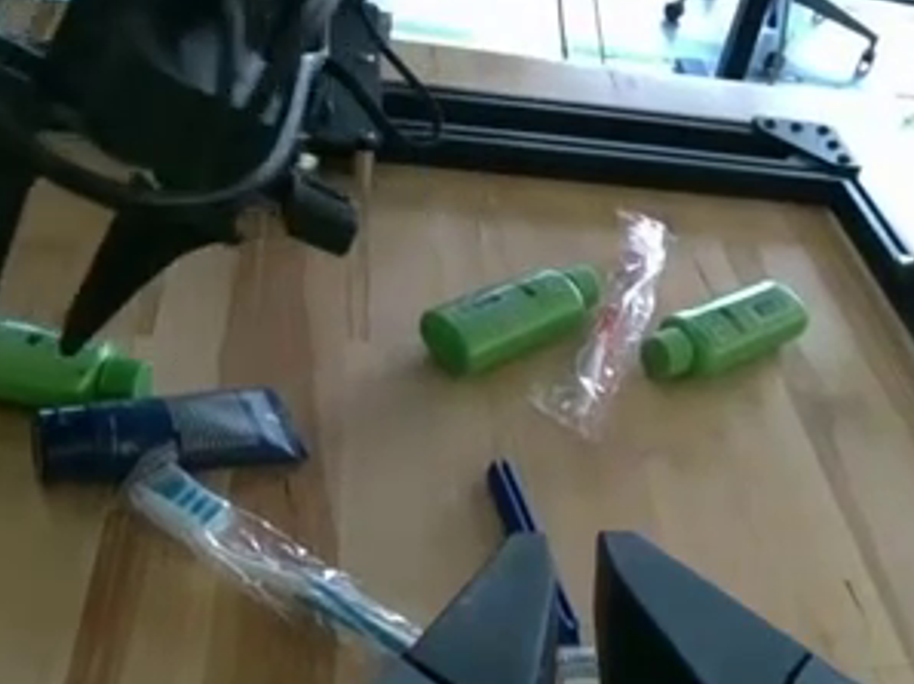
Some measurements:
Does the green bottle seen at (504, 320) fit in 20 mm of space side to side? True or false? false
